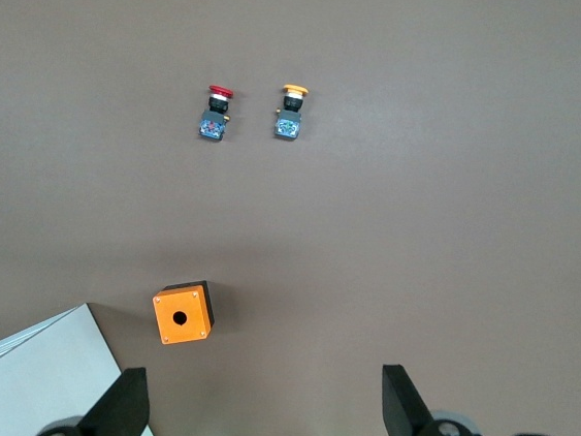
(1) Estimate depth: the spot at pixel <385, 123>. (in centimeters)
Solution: 64 cm
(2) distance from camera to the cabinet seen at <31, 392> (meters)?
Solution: 0.47 m
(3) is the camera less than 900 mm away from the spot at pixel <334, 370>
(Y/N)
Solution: Y
